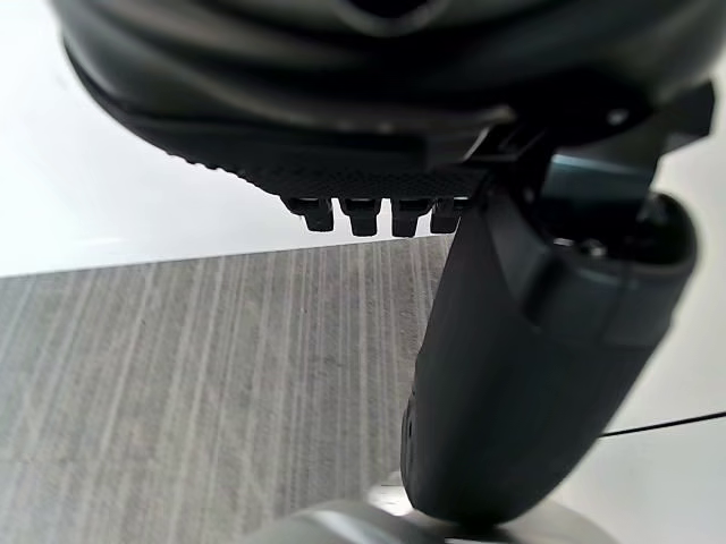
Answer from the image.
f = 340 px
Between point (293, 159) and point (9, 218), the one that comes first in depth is point (293, 159).
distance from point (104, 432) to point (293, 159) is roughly 814 millimeters
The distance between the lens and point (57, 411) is 652 millimeters.
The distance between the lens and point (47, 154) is 515 millimeters.
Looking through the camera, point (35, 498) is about 588 millimeters away.
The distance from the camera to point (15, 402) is 670 millimeters.
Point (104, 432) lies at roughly 626 millimeters from the camera.
